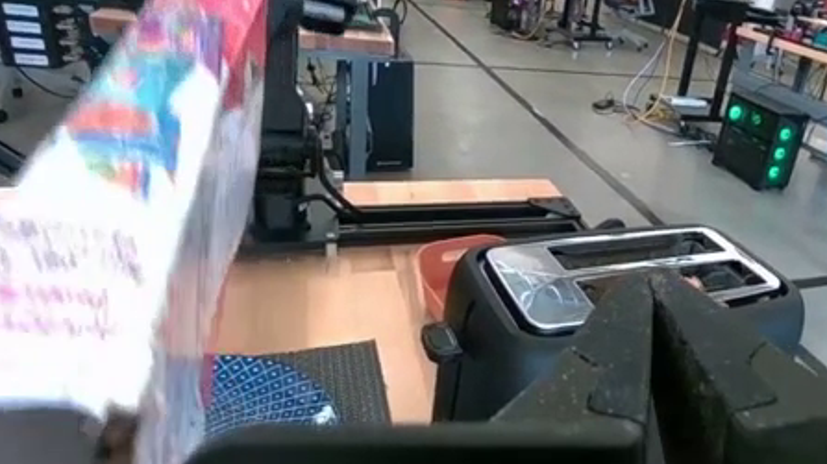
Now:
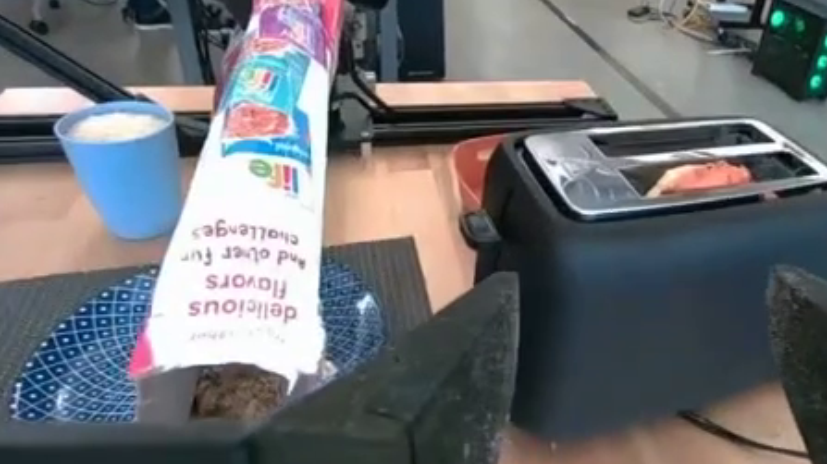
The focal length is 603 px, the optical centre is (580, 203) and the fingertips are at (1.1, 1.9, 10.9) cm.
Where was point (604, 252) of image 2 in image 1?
[560, 365]
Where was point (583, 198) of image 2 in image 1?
[542, 312]
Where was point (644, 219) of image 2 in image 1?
[600, 331]
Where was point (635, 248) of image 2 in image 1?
[591, 361]
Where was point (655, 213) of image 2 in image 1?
[611, 326]
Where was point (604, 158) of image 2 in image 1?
[562, 270]
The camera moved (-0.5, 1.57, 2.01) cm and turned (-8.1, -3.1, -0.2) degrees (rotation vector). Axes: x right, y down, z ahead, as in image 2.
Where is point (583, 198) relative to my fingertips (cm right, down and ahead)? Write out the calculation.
Same point in image 1: (542, 312)
Lens distortion: small
With the camera's turn undone = (542, 312) rotated by (8.1, 3.1, 0.2) degrees = (575, 225)
Disparity in y = 225 - 198 = 27 px
Pixels from centre = 225 - 203 = 22 px
Depth = (focal length * move down - pixels from centre * move ahead) / disparity = (603 * 1.57 - 22 * 2.01) / 27 = (946.71 - 44.22) / 27 = 902.49 / 27 = 33.4 cm
Right of the camera = (x - centre x) * depth / focal length = (583 - 580) * 33.4 / 603 = 0.2 cm
Down from the camera = (y - centre y) * depth / focal length = (198 - 203) * 33.4 / 603 = -0.3 cm
Offset = (right, down, depth) - fingertips = (0.2, -0.3, 33.4) - (1.1, 1.9, 10.9) = (-0.9, -2.2, 22.5) cm
Between the fingers? no
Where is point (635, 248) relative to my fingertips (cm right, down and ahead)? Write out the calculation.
Same point in image 1: (591, 361)
Lens distortion: small
With the camera's turn undone = (591, 361) rotated by (8.1, 3.1, 0.2) degrees = (623, 273)
Disparity in y = 273 - 248 = 25 px
Pixels from centre = 273 - 203 = 70 px
Depth = (focal length * move down - pixels from centre * move ahead) / disparity = (603 * 1.57 - 70 * 2.01) / 25 = (946.71 - 140.7) / 25 = 806.01 / 25 = 32.2 cm
Right of the camera = (x - centre x) * depth / focal length = (635 - 580) * 32.2 / 603 = 2.9 cm
Down from the camera = (y - centre y) * depth / focal length = (248 - 203) * 32.2 / 603 = 2.4 cm
Offset = (right, down, depth) - fingertips = (2.9, 2.4, 32.2) - (1.1, 1.9, 10.9) = (1.8, 0.5, 21.3) cm
Between the fingers? no
